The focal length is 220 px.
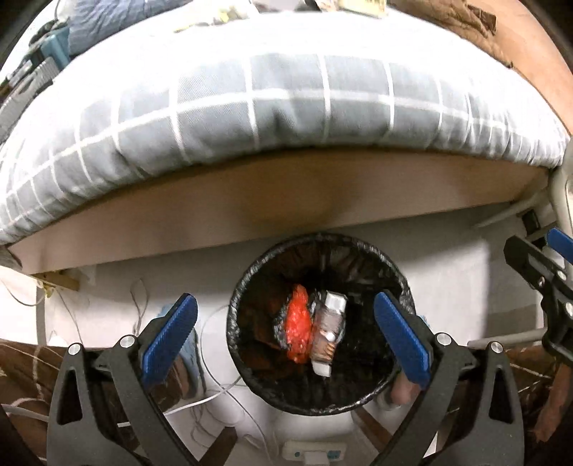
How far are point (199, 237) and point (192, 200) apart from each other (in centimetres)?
9.6

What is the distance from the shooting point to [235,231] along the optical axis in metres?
0.296

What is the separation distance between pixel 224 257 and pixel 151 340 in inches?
20.55

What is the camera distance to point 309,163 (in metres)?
0.187

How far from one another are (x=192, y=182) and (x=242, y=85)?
10.1 cm

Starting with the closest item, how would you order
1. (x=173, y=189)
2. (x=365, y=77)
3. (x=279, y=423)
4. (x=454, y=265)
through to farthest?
1. (x=365, y=77)
2. (x=173, y=189)
3. (x=279, y=423)
4. (x=454, y=265)

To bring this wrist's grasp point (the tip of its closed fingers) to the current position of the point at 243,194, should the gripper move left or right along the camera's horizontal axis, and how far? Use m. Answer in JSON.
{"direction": "left", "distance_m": 0.042}

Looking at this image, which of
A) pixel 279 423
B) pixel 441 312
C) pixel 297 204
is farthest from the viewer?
pixel 441 312

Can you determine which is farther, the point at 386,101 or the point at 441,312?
the point at 441,312

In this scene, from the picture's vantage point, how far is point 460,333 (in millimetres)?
480

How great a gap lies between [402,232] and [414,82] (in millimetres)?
562

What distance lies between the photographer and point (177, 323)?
0.085 meters

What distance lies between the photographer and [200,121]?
113 mm

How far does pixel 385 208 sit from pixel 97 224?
399mm

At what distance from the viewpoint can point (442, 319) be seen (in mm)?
499

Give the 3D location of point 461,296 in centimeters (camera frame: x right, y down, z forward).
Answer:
(56.9, 19.4, 52.1)

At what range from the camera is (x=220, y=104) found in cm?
11.0

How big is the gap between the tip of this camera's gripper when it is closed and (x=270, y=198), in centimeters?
13.0

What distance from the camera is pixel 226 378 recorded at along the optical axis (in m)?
0.460

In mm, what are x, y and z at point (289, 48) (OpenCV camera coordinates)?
(3, -120, 104)

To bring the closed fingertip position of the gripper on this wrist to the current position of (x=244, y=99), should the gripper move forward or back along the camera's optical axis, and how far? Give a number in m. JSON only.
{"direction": "back", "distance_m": 0.020}

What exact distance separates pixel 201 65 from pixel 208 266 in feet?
1.724

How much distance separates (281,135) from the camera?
5.20 inches

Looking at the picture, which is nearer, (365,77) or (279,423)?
(365,77)

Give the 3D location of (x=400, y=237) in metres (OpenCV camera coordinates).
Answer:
(0.345, 0.005, 0.593)

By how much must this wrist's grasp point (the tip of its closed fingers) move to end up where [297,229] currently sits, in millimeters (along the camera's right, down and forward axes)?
(19, -45, 197)
